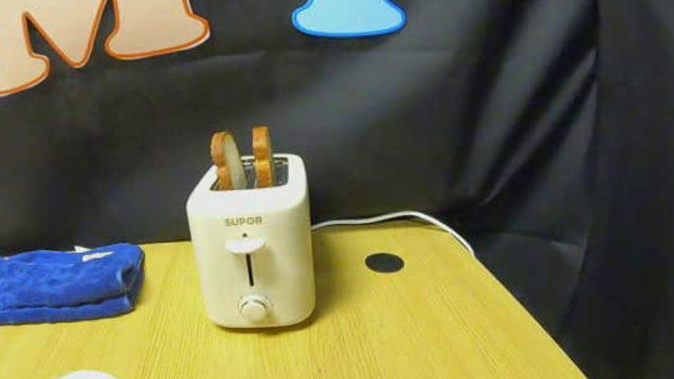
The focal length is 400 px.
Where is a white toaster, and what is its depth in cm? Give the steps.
Location: (245, 222)
Edges: (193, 246), (309, 237)
Size in pixels = √((309 - 193)² + (246 - 237)²) = 116 px
True size ≈ 11.9 cm
Distance from the camera = focal length × true size / size in pixels = 400 × 11.9 / 116 = 41.0 cm
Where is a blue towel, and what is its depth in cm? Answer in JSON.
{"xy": [34, 288], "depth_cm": 51.1}
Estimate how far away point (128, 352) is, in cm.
42.3
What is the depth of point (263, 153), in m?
0.451
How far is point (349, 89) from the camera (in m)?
0.552
